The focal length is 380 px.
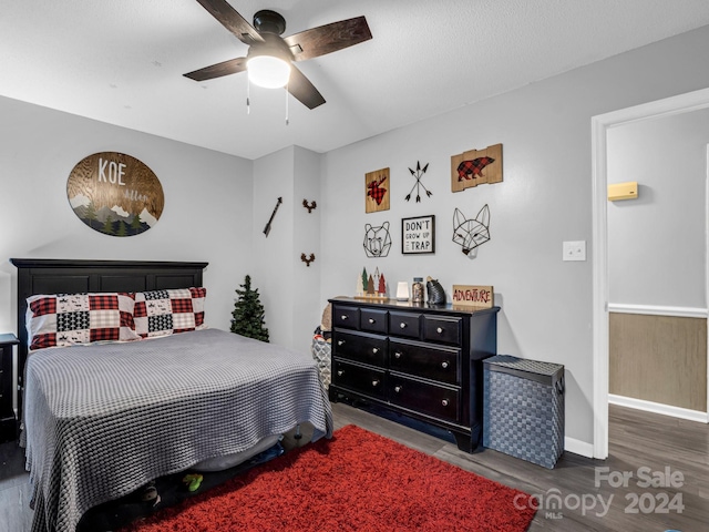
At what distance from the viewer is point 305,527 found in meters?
1.76

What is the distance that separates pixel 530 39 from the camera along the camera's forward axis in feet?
7.22

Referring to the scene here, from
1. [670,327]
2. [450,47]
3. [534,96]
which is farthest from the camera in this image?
[670,327]

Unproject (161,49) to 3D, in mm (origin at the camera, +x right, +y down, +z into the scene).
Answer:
(-1166, -1307, 2277)

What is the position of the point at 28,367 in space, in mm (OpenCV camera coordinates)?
(-2090, 649, 2418)

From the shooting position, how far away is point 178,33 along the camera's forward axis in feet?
6.96

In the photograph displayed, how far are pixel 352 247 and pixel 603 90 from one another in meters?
2.42

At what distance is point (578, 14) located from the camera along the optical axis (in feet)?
6.53

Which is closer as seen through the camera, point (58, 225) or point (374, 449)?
point (374, 449)

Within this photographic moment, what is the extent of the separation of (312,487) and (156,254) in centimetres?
278

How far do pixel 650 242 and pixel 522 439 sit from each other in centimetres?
222

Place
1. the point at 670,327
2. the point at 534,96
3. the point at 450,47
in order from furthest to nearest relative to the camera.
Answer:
1. the point at 670,327
2. the point at 534,96
3. the point at 450,47

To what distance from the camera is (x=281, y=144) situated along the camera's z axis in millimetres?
4035

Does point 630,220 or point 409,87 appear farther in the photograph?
point 630,220

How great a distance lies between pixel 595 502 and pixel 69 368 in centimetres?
296

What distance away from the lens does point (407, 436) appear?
274 cm

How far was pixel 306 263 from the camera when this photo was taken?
4.13m

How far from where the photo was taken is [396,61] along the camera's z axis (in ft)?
7.93

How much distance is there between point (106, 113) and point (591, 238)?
3896mm

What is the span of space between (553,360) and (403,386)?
1.06 metres

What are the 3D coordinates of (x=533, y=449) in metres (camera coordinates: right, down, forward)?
(1.11, 1.14, 2.35)

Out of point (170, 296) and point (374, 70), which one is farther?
point (170, 296)

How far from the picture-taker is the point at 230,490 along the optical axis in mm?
2023
